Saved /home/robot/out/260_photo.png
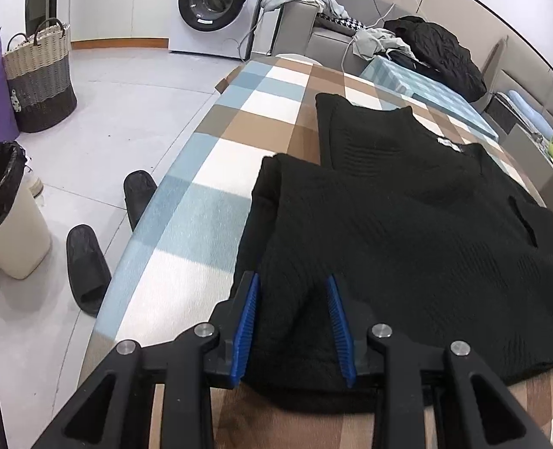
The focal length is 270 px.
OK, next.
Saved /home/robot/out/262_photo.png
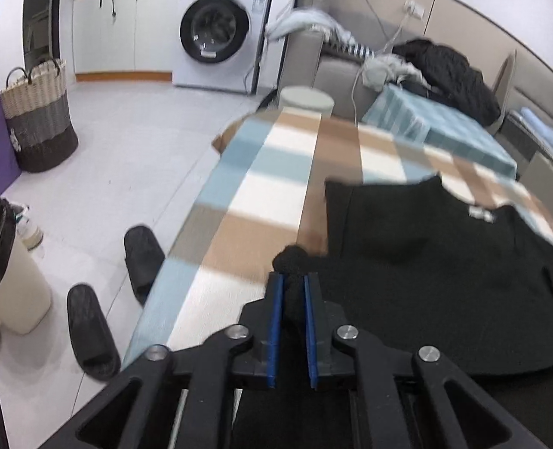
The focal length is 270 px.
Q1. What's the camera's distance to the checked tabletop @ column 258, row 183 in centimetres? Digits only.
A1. 27.6

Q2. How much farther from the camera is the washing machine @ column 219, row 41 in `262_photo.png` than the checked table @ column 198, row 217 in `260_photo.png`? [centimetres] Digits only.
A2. 124.5

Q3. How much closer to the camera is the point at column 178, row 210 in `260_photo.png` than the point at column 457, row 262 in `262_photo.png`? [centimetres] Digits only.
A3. 4.2

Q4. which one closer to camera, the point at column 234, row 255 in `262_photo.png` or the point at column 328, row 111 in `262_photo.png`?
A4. point at column 234, row 255 in `262_photo.png`

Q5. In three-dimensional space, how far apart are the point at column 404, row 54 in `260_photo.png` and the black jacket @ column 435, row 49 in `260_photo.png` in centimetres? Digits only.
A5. 34.3

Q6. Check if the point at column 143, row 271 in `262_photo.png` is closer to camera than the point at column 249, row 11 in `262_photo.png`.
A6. Yes.

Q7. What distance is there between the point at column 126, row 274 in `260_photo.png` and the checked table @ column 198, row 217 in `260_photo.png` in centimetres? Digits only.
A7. 6.6

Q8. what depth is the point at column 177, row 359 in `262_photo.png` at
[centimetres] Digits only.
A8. 7.0

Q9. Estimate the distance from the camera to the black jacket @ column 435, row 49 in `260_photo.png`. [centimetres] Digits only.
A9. 127.1

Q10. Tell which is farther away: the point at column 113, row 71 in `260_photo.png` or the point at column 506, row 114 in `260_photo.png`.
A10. point at column 506, row 114 in `260_photo.png`

